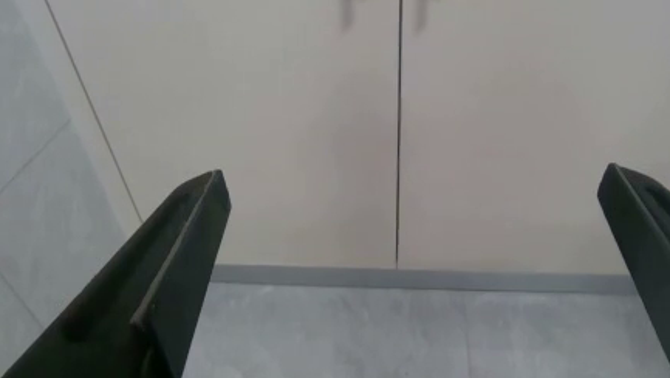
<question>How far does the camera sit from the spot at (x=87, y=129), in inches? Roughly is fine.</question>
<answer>28 inches</answer>
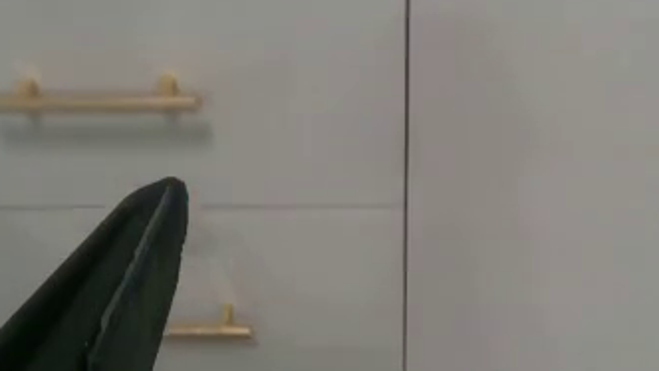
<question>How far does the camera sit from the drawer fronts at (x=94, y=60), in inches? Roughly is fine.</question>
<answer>16 inches</answer>
